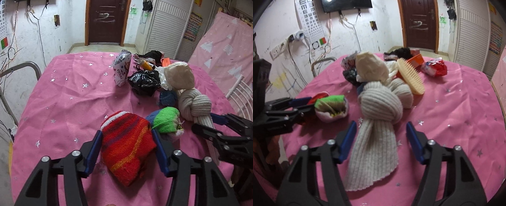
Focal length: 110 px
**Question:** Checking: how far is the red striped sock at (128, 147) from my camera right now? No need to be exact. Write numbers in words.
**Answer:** Ten centimetres

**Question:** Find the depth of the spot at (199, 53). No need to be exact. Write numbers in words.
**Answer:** One hundred thirty centimetres

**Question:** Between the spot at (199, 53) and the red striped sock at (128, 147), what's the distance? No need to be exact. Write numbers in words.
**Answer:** One hundred eighty-seven centimetres

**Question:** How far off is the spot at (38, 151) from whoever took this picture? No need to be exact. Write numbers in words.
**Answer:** Ten centimetres

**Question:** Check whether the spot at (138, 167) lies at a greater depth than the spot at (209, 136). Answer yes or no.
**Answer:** No

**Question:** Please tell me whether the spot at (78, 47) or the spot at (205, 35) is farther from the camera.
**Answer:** The spot at (78, 47)

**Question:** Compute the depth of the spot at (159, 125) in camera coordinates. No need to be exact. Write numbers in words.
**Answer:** Eleven centimetres

